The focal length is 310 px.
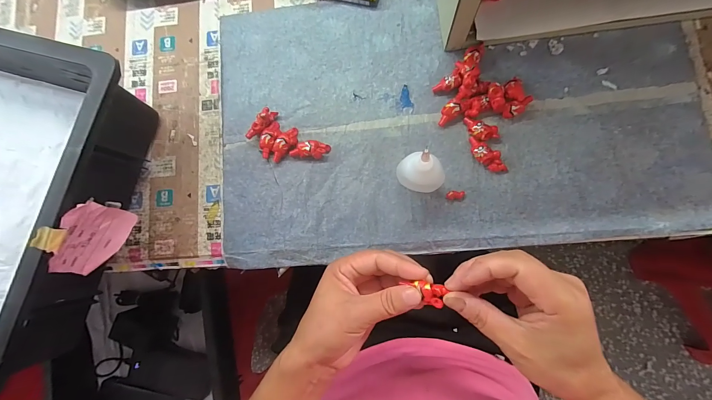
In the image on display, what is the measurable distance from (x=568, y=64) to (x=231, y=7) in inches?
15.39

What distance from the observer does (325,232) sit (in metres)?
0.33

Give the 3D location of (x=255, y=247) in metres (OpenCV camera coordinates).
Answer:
(-0.109, 0.051, 0.330)

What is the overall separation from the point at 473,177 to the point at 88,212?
370mm

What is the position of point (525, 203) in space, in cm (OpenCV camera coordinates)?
(17.1, 0.4, 30.9)

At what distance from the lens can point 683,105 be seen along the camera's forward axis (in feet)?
1.01

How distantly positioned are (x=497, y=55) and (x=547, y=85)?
0.199 feet

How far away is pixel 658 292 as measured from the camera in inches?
35.57

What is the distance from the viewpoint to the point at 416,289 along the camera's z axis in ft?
0.81

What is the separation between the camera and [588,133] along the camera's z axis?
0.31 m

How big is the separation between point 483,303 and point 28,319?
373 mm

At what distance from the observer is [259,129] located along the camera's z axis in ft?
1.10

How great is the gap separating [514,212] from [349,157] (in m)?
0.18

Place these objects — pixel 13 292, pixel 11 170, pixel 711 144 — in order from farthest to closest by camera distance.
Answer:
pixel 11 170 → pixel 711 144 → pixel 13 292

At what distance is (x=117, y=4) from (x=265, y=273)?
0.52m

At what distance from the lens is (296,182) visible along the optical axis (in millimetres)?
337

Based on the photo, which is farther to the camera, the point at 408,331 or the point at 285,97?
the point at 408,331

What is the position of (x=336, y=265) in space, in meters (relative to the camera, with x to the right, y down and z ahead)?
(-0.017, 0.059, 0.276)

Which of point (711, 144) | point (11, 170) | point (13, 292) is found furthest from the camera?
point (11, 170)

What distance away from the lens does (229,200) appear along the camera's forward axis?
0.34 metres

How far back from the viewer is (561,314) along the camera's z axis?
0.650 ft

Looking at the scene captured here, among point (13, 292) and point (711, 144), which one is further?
point (711, 144)
